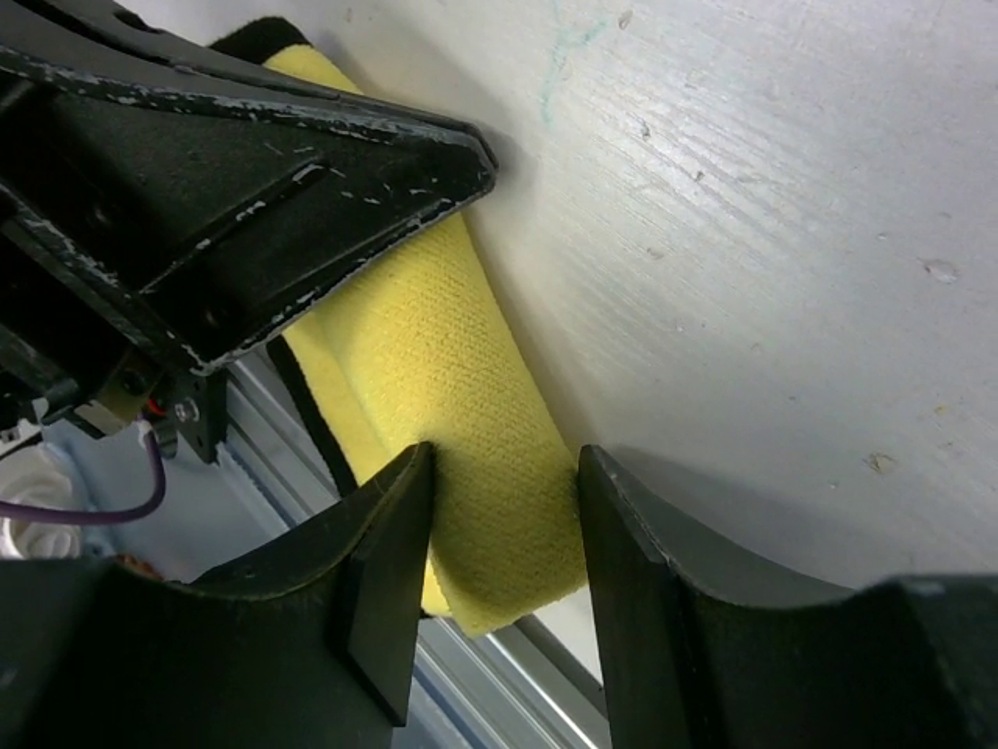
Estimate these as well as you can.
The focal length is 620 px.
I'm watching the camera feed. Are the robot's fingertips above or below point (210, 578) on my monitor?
The robot's fingertips appear above point (210, 578) in the picture.
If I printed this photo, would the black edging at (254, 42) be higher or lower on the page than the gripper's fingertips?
In the photo, the black edging at (254, 42) appears higher than the gripper's fingertips.
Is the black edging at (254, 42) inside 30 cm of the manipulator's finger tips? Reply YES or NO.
YES
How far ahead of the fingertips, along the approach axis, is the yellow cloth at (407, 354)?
1.8 cm in the pointing direction.
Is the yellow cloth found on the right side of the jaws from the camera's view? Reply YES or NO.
NO
